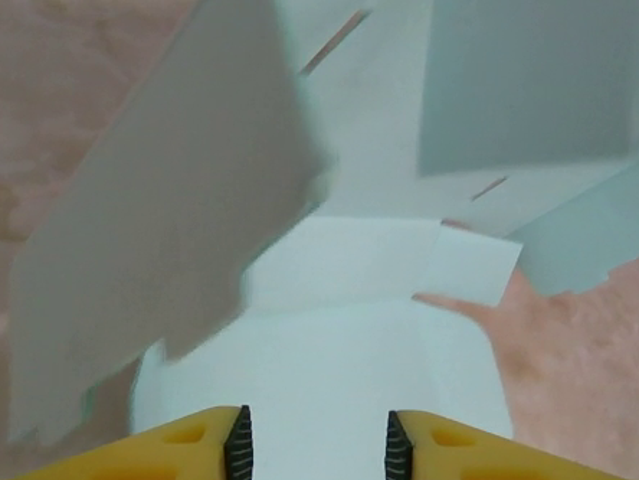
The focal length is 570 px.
[INFO] real distance point (346, 371) to point (275, 303): 4.4 centimeters
[INFO] point (333, 369) distance to camera: 24.1 centimeters
[INFO] camera range to point (346, 371): 24.4 centimeters
